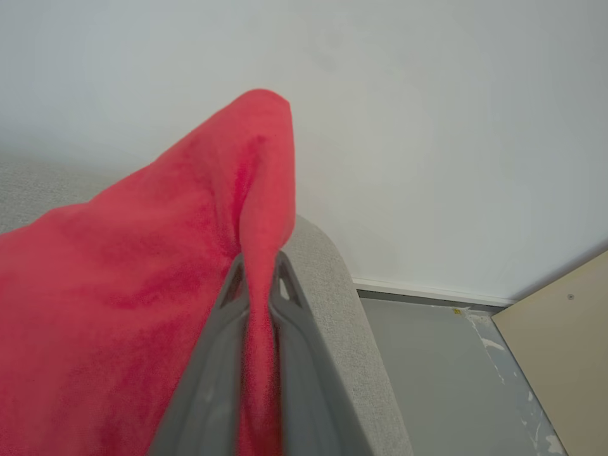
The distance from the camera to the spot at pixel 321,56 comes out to 350 mm.
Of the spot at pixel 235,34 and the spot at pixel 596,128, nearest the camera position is the spot at pixel 235,34.
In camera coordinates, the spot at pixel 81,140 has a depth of 352 mm.
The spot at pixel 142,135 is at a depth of 364 mm.
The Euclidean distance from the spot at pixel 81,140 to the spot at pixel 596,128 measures 708 mm.
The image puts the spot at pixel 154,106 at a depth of 346 mm.
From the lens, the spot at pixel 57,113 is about 326 mm away.
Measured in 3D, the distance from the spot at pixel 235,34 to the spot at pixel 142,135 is 158 mm.
